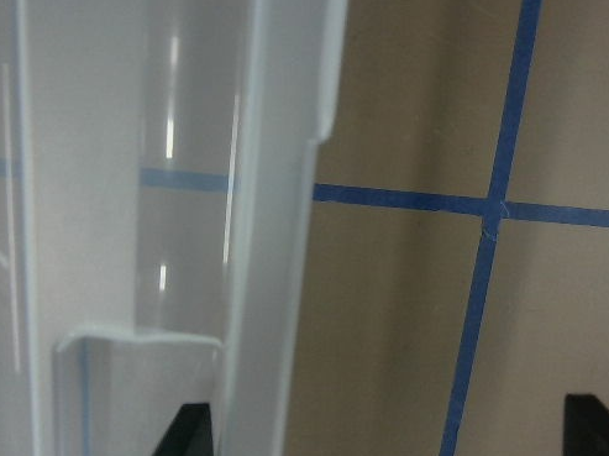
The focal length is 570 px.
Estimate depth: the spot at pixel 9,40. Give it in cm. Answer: 29.5 cm.
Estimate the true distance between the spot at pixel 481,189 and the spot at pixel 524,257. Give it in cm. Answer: 4.9 cm.
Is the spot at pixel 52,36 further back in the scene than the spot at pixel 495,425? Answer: No.
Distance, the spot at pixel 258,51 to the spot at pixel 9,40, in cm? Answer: 12.5 cm.
